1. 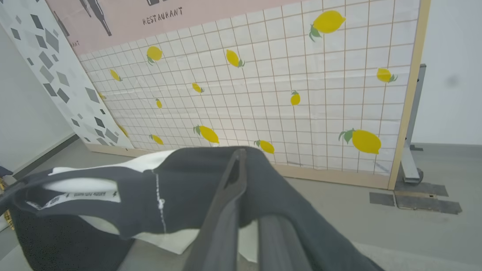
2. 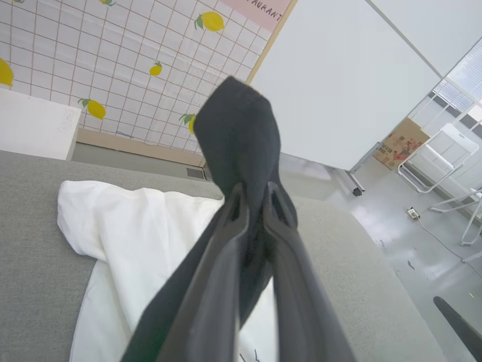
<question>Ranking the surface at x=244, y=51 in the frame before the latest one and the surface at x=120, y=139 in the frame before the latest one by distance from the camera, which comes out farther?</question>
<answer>the surface at x=120, y=139 in the frame before the latest one</answer>
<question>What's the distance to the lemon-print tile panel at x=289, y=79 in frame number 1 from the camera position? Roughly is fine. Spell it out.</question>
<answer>sixty-six centimetres</answer>
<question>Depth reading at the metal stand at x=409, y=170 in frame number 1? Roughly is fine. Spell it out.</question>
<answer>sixty-nine centimetres</answer>
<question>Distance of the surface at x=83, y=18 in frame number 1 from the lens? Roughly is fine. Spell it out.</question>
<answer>eighty-three centimetres</answer>
